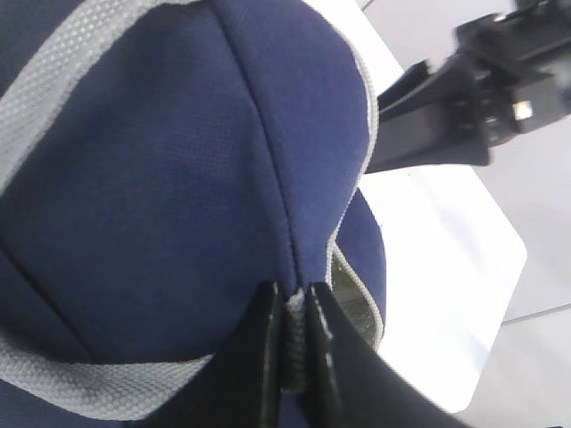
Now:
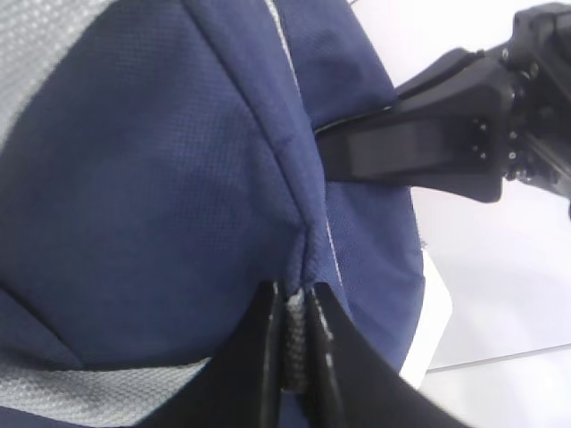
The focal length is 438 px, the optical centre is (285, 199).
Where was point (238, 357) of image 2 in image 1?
on the gripper
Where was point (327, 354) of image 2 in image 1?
on the gripper
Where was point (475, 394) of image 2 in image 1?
[560, 338]
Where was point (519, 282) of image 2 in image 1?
out of view
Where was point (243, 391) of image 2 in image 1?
on the gripper
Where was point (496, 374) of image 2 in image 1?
out of view
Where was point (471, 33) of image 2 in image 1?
out of view
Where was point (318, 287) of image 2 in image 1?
on the gripper
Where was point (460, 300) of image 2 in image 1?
[535, 250]
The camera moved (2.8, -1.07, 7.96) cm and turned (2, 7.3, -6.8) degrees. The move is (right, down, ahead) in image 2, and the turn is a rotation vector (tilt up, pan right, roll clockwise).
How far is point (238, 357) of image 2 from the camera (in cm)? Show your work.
Match in image 1: it moves with the camera, so can't triangulate
Depth by eye ~ 8.1 cm
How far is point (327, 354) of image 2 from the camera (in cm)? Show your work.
Match in image 1: it moves with the camera, so can't triangulate
Depth by eye ~ 8.1 cm
